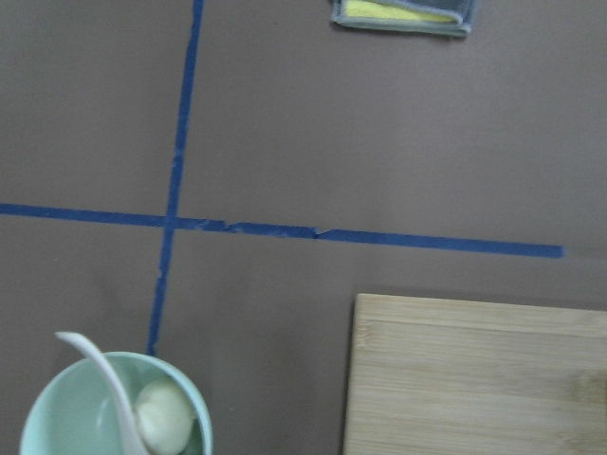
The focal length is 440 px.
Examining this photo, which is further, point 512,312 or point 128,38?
point 128,38

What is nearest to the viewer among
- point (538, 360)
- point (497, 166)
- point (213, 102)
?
point (538, 360)

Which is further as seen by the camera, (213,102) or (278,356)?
(213,102)

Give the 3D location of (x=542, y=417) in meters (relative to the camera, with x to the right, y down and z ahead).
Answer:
(0.174, 0.140, 0.319)

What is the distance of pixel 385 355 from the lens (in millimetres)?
335

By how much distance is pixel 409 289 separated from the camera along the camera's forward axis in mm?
355

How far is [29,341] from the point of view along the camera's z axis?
378 mm

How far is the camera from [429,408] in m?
0.327

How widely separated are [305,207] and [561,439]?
0.845 feet

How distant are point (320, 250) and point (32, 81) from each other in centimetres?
31.4

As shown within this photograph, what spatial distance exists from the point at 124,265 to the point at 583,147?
1.301 ft

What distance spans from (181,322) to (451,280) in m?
0.225

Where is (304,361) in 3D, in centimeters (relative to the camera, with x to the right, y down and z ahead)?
(0.0, 11.0, 35.5)

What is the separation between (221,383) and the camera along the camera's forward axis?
1.178ft

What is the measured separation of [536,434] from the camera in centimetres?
31.8

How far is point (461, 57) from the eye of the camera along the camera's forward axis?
0.377m

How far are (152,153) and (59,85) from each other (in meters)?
0.115

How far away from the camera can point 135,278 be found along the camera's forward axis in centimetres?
37.7

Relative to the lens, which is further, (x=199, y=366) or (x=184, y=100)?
(x=184, y=100)

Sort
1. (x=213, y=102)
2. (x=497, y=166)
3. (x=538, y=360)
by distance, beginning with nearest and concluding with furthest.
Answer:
(x=538, y=360) < (x=497, y=166) < (x=213, y=102)

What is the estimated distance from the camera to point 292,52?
39.1 cm

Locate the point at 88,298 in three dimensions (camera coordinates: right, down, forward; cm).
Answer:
(-18.6, 6.2, 37.8)

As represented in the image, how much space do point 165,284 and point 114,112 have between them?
0.165 metres
